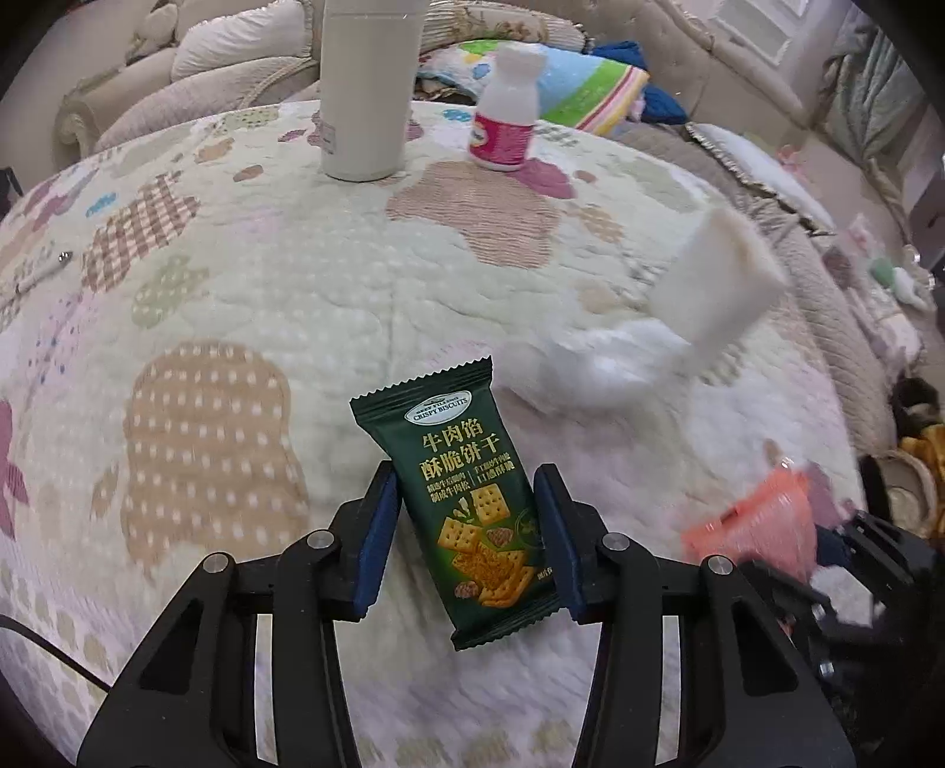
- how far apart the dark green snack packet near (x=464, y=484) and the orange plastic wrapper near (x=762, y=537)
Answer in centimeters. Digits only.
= 13.4
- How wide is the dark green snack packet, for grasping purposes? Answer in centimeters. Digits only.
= 3.9
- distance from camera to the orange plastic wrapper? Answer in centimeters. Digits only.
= 10.9
